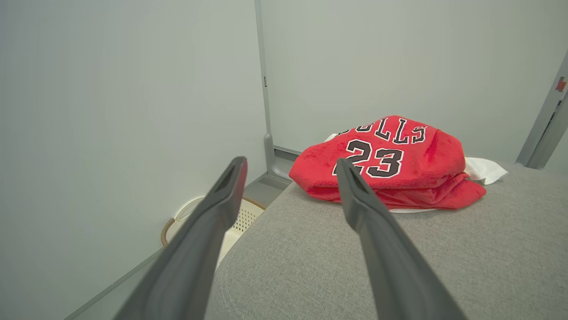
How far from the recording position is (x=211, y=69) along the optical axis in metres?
0.582

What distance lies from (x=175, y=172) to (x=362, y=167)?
1.563ft

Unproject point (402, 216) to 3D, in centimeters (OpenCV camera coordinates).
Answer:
(16.6, 8.7, 29.7)

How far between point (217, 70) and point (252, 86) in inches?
5.61

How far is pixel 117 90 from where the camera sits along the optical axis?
42.6 cm

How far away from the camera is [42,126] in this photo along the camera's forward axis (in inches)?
13.72

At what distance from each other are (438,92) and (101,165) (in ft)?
3.019

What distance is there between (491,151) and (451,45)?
350 mm

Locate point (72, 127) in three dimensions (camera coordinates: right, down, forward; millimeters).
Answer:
(-387, -47, 382)

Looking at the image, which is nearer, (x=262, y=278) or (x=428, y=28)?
(x=262, y=278)

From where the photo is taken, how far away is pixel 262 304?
0.229 meters

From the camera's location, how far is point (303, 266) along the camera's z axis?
0.254 m

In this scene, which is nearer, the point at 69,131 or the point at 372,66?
the point at 69,131

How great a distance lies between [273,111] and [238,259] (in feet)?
2.731

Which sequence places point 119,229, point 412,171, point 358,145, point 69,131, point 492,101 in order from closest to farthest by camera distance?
1. point 412,171
2. point 358,145
3. point 69,131
4. point 119,229
5. point 492,101

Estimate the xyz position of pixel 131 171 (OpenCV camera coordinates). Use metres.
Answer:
(-0.344, 0.041, 0.485)

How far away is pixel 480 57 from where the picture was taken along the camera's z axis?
0.578 meters

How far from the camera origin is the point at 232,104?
669 mm

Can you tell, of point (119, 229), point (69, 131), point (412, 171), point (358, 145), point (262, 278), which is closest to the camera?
point (262, 278)

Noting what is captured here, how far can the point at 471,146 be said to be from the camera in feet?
2.221

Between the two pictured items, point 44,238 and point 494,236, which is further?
point 44,238

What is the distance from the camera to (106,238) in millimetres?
474

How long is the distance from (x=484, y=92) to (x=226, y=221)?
82.7 cm
